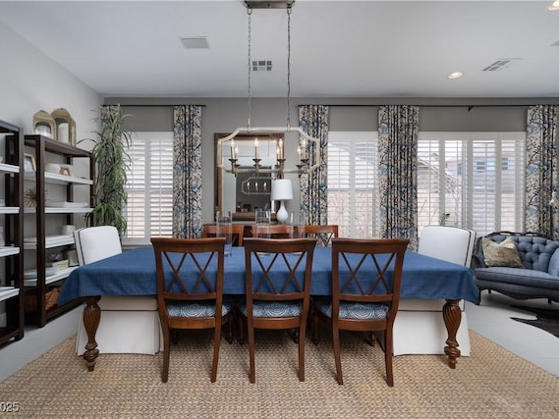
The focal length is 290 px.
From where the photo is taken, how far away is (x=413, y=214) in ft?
14.6

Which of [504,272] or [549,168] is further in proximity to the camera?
[549,168]

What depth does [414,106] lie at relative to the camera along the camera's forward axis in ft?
14.7

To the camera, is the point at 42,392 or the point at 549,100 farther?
the point at 549,100

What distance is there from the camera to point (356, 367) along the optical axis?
200 cm

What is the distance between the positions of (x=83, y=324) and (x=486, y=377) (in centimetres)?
273

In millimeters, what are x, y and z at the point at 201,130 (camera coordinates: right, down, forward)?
(-1230, -1243, 4532)

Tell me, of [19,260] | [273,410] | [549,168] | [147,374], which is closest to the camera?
[273,410]

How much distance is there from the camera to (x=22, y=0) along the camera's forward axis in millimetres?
2391

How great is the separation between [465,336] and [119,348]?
2.58 meters

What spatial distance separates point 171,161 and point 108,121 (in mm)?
1007

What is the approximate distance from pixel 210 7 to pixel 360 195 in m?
3.20

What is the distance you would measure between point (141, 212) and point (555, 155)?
6.48 meters

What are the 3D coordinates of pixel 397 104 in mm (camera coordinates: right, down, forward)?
(1852, -1653, 4522)

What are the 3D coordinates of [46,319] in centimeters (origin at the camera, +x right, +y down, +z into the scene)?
(-229, 108, 280)

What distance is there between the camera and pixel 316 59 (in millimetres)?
3354

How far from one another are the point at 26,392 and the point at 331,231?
3.01 metres

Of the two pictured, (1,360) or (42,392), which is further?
(1,360)

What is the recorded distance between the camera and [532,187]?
4447mm

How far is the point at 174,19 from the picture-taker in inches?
104

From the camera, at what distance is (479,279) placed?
347 cm

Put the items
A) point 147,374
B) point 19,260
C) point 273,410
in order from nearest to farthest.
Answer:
point 273,410
point 147,374
point 19,260

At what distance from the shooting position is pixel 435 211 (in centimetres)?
456
